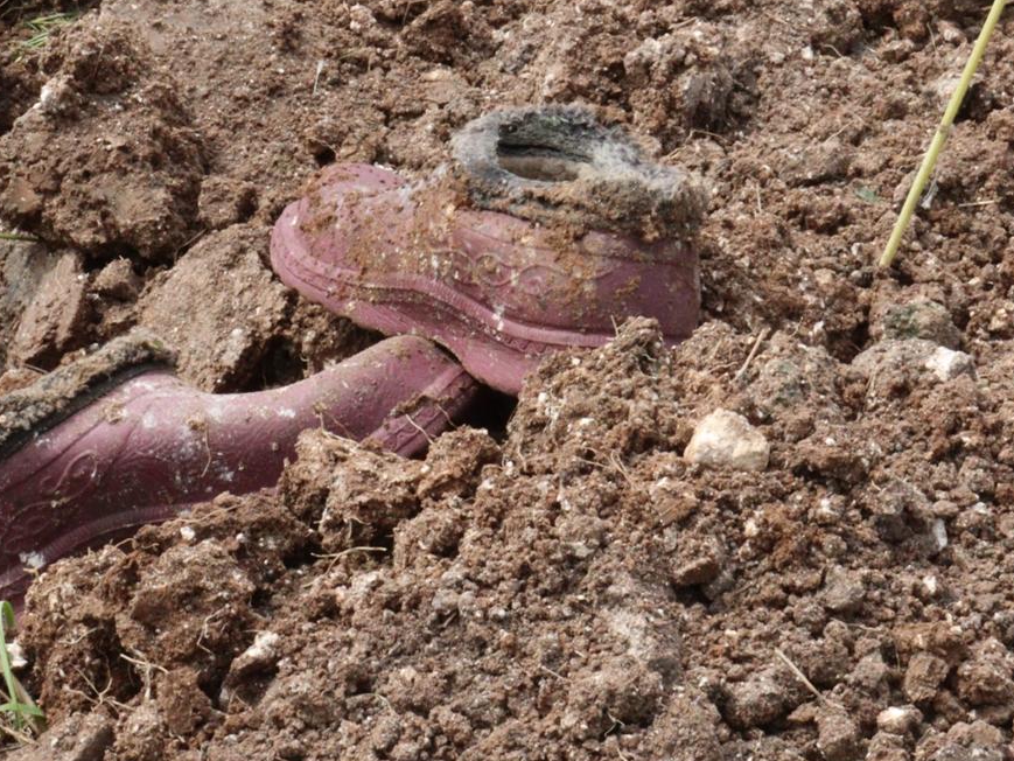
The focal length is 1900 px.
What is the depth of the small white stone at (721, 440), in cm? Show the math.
Edges: (684, 449), (770, 449)
Physical span ≈ 9.6 cm
Span in the image = 770 − 684 = 86 px
Depth = focal length × physical span ÷ span in the image = 1900 × 9.6 ÷ 86 = 212.1 cm
